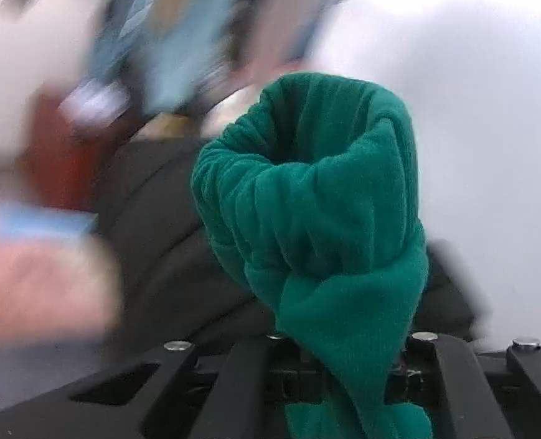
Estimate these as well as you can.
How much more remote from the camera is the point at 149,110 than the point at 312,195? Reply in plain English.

Relative to the camera, the point at 149,110 is deeper than the point at 312,195 by 118cm.

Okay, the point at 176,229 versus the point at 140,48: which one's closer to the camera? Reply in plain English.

In this photo, of the point at 176,229 and the point at 140,48, the one closer to the camera is the point at 176,229.

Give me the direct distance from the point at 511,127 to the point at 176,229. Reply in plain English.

The point at 511,127 and the point at 176,229 are 145cm apart.

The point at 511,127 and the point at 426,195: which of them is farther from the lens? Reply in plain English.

Checking the point at 511,127 against the point at 426,195, the farther from the camera turns out to be the point at 426,195.

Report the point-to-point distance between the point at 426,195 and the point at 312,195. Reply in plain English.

A string stretched from the point at 426,195 to the point at 312,195 would measure 174cm.

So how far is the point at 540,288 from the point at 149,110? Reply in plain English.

The real-world distance between the point at 540,288 and the point at 149,110 is approximately 141cm.

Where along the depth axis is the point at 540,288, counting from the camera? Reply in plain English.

The point at 540,288 lies at roughly 144cm from the camera.

